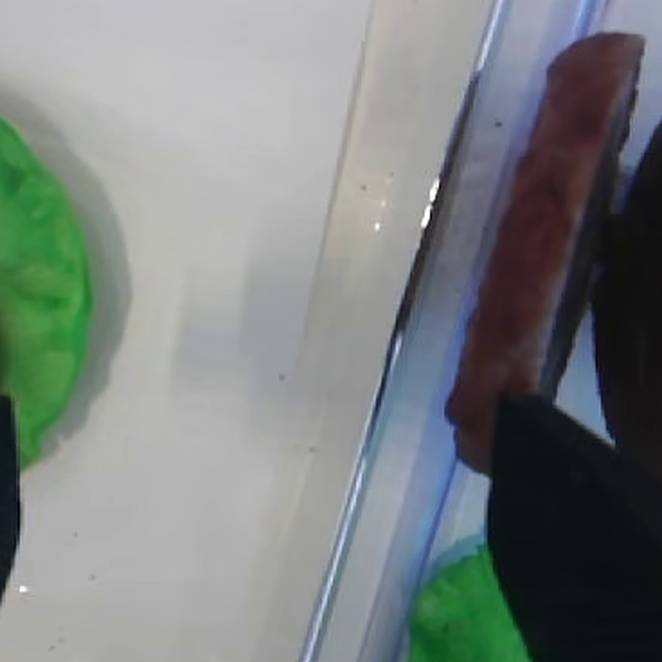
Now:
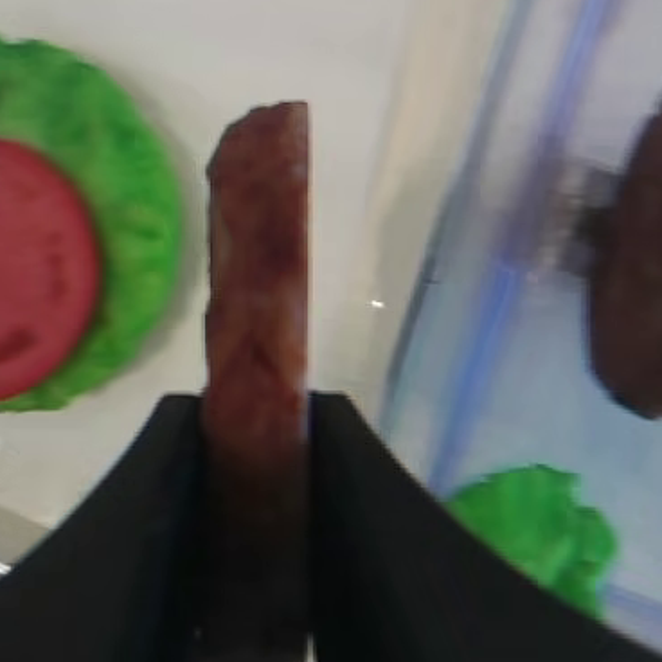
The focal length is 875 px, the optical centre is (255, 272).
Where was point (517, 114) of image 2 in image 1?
[492, 107]
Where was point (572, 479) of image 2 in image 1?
hidden
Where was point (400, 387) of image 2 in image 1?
[377, 447]
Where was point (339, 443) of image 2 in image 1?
on the gripper
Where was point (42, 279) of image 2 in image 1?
out of view
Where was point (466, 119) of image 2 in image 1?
[432, 119]
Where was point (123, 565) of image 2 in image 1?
on the gripper
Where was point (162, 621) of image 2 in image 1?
on the gripper
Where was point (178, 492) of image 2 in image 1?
on the gripper
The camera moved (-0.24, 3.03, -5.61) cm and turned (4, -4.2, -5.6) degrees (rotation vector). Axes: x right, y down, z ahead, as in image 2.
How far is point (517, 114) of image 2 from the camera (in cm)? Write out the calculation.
Match in image 1: (492, 107)
Lens distortion: small
Without the rotation = (492, 107) rotated by (-4, 4.2, 5.6) degrees = (572, 194)
Shift in y = 194 − 114 = 80 px
Pixels from centre = 194 − 272 = -78 px
Depth = (focal length × move down − pixels from centre × move ahead) ÷ shift = (875 × 3.03 − (-78) × (-5.61)) ÷ 80 = (2651.25 − 437.58) ÷ 80 = 2213.67 ÷ 80 = 27.7 cm
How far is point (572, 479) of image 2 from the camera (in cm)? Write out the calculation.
Match in image 1: hidden, so can't triangulate
Depth ≈ 24.7 cm
